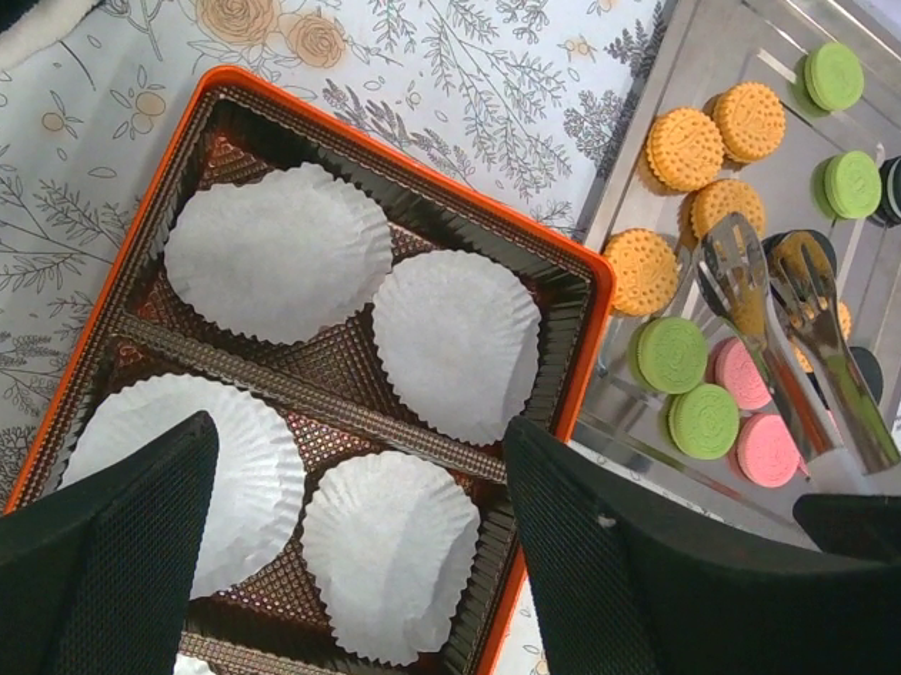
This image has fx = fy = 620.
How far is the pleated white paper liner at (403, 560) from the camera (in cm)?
29.7
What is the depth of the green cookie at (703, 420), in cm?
38.1
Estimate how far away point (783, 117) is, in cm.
37.7
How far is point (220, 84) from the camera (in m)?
0.24
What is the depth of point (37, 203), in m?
0.26
